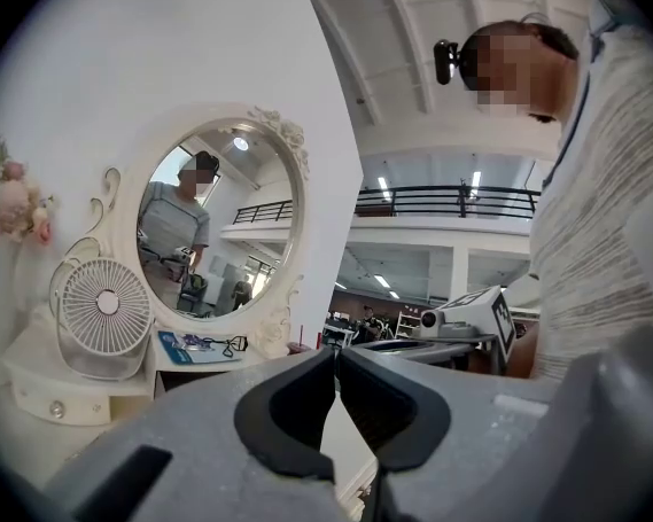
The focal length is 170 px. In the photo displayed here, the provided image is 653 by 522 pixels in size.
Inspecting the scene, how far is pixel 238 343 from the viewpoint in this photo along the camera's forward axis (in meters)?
0.361

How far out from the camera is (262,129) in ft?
1.460

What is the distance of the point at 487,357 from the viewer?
101mm

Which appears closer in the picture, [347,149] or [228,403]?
[228,403]

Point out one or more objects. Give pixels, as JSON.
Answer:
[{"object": "oval mirror", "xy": [216, 233]}, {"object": "white fan", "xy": [106, 316]}]

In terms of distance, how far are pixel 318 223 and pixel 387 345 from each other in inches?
24.71

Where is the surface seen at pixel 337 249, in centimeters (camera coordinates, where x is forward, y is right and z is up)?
(95.8, 6.3, 6.5)

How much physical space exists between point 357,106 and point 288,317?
524.2 centimetres

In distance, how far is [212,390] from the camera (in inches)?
1.95

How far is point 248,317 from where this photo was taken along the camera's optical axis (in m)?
0.484

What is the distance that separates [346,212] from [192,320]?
0.890 meters

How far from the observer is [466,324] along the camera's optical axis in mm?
135

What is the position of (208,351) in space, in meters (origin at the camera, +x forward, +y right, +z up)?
(0.283, -0.234, -0.176)

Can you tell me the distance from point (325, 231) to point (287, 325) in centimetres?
44.3

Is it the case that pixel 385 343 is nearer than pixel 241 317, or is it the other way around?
pixel 385 343

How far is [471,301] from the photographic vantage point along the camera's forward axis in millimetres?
148

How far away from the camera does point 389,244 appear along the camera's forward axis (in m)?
2.859

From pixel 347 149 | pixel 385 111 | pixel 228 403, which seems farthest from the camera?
pixel 385 111
